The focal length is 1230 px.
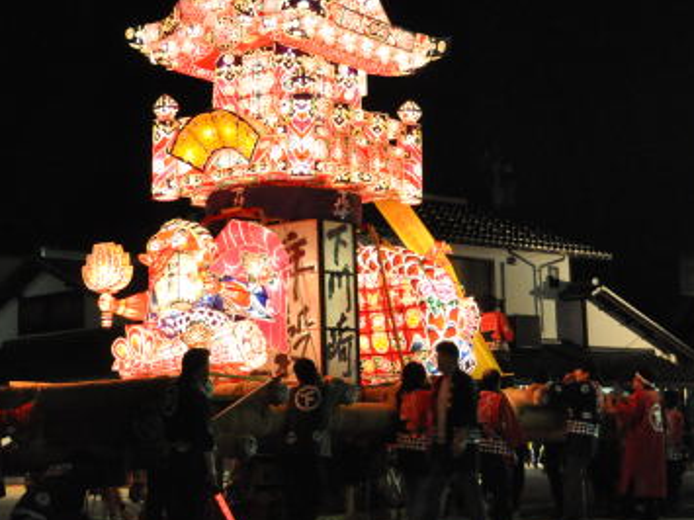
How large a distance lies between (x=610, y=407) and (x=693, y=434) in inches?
408

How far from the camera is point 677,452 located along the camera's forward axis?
663 inches

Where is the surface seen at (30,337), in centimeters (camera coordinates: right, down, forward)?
(-864, 210, 3393)

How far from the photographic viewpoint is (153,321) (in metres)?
14.8

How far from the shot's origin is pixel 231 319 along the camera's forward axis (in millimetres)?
14682

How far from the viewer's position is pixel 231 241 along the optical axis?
50.1ft

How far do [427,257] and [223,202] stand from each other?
9.90 ft

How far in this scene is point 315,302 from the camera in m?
15.5

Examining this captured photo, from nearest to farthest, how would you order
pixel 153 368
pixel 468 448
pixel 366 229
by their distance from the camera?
pixel 468 448 → pixel 153 368 → pixel 366 229

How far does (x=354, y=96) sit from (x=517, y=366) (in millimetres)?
17926

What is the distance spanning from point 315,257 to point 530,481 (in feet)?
45.5

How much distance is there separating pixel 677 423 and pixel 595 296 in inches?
801

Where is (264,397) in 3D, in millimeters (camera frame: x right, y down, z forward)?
(-812, 1362, 12288)

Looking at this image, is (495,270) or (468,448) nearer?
(468,448)

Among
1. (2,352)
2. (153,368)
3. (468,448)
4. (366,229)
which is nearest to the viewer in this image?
(468,448)

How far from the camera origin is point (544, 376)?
15301 mm

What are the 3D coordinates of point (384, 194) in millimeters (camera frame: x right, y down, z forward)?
(512, -904, 17004)

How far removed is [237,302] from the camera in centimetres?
1497

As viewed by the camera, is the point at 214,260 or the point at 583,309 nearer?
the point at 214,260

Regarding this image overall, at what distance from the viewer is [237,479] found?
13556 millimetres

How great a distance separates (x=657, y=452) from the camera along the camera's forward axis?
603 inches

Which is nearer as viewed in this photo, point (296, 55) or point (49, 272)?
point (296, 55)

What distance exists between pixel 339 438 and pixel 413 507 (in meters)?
1.39
